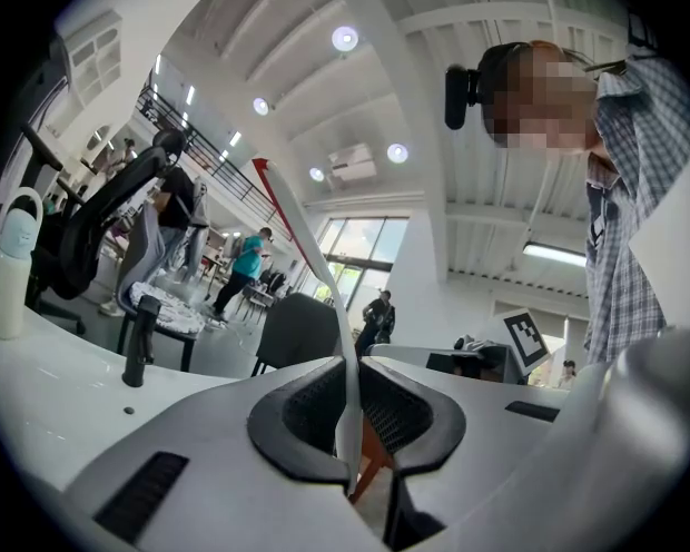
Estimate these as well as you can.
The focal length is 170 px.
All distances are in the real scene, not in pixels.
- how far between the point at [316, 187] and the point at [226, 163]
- Around 10.6 ft.
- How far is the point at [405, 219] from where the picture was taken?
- Around 15.6 ft.
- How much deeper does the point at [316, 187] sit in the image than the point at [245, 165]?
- Around 5.8 ft.
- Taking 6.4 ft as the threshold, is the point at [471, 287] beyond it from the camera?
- Yes.
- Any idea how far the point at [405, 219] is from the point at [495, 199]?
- Around 11.3 ft.
